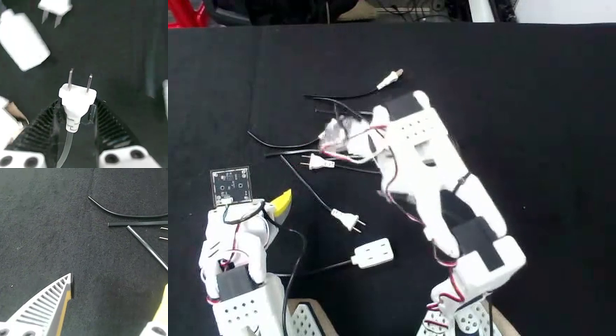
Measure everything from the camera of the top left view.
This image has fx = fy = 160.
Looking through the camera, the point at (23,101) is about 22.6 cm away.
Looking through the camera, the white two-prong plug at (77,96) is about 11.8 cm away.
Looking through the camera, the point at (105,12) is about 14.9 cm away.
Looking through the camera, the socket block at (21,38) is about 16.6 cm away.
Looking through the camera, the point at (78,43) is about 16.9 cm away.
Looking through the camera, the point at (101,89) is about 19.5 cm away.
